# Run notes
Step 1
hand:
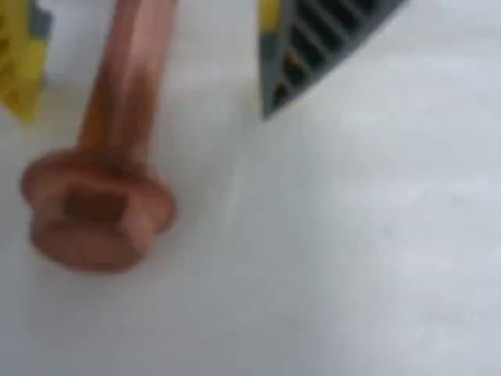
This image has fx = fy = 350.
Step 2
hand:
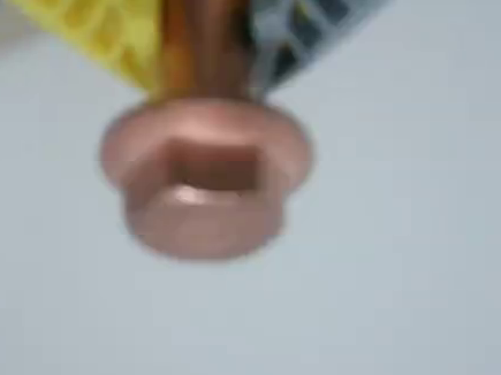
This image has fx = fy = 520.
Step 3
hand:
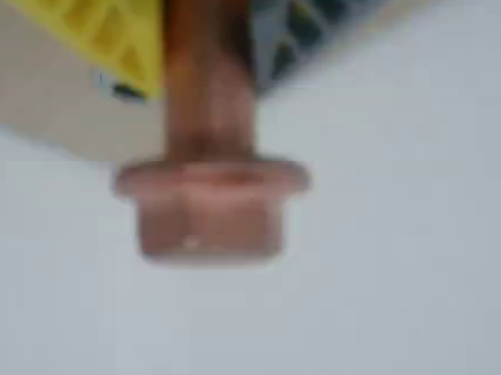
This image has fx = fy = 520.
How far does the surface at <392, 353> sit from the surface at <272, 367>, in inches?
4 inches
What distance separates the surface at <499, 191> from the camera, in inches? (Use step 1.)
5 inches
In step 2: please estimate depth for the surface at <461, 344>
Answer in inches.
18 inches
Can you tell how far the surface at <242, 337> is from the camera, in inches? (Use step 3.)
17 inches
